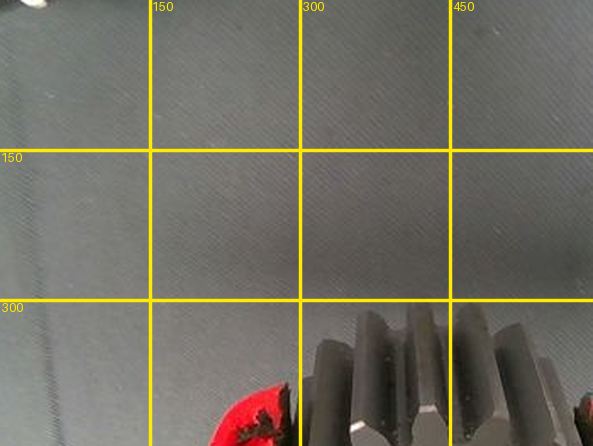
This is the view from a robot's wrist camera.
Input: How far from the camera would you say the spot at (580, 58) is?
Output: 0.134 meters
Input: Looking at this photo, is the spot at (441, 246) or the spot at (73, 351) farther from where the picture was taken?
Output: the spot at (73, 351)
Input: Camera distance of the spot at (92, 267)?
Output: 0.172 meters
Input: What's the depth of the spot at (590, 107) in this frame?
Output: 0.139 meters
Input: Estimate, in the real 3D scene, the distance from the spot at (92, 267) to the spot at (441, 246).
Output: 0.087 meters
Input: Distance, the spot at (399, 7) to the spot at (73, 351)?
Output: 0.124 meters
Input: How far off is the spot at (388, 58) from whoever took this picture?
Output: 0.139 meters
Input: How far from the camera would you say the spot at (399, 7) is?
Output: 0.134 meters
